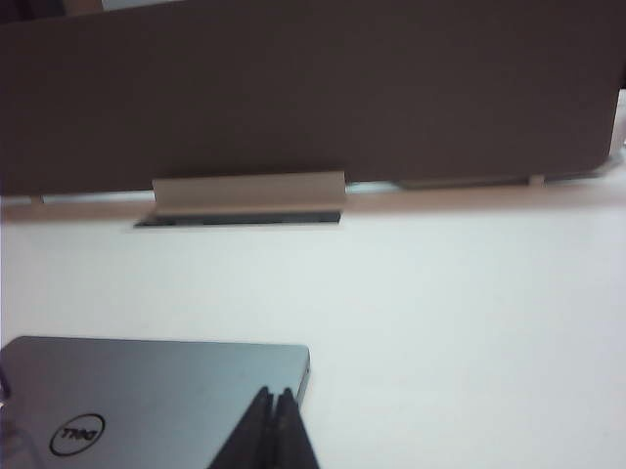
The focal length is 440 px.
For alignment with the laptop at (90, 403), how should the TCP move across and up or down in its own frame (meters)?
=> 0.185 to the left, 0.235 down
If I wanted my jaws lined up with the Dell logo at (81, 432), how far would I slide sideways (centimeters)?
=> 17.8 to the left
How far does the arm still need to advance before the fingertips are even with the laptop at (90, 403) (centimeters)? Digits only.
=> 17.8
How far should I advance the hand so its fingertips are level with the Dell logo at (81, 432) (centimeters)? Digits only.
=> 14.8
